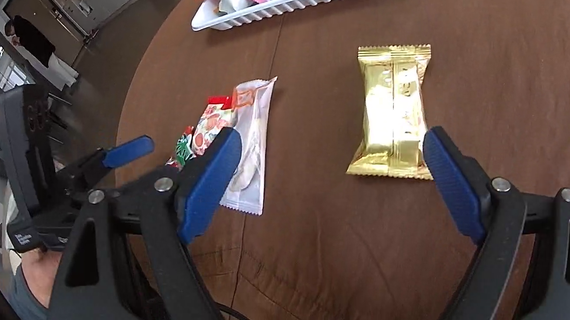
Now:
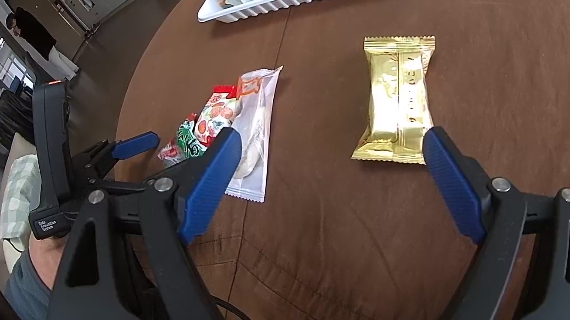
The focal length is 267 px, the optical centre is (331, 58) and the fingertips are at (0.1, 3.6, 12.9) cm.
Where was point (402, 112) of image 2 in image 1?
[397, 125]
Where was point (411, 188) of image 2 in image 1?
[407, 202]
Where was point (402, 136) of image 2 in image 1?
[397, 149]
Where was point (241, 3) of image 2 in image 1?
[234, 10]
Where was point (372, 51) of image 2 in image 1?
[366, 61]
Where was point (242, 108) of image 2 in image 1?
[237, 120]
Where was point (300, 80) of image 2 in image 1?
[294, 91]
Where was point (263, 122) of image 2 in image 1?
[259, 135]
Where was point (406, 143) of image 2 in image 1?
[401, 156]
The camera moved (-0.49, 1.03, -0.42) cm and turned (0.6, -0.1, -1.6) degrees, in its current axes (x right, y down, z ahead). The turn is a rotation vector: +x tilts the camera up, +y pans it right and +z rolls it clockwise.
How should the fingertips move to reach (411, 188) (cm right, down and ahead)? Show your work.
In image 1: (407, 202)
Lens distortion: too large to triangulate
Estimated depth ~ 14.1 cm
Right of the camera ~ 4.8 cm
Down from the camera ~ 7.8 cm
Offset = (right, down, depth) - fingertips = (4.8, 7.8, 14.1) - (0.1, 3.6, 12.9) = (4.7, 4.2, 1.2) cm
Between the fingers? no
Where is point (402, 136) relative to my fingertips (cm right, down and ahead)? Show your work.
In image 1: (397, 149)
Lens distortion: too large to triangulate
Estimated depth ~ 15.1 cm
Right of the camera ~ 4.2 cm
Down from the camera ~ 4.7 cm
Offset = (right, down, depth) - fingertips = (4.2, 4.7, 15.1) - (0.1, 3.6, 12.9) = (4.1, 1.1, 2.2) cm
Between the fingers? no
